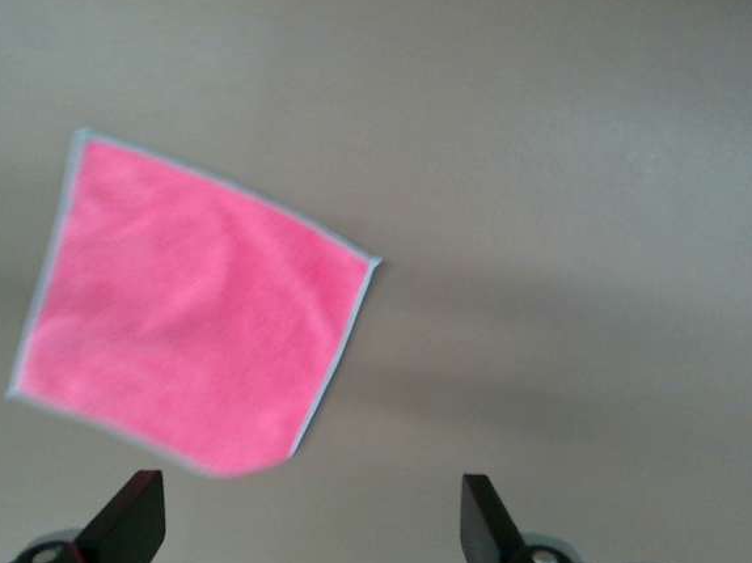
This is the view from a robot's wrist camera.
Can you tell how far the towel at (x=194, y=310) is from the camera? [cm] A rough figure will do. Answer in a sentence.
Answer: Measured from the camera, the towel at (x=194, y=310) is 40 centimetres away.
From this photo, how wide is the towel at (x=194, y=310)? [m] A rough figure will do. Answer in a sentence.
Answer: The towel at (x=194, y=310) measures 0.24 metres across.
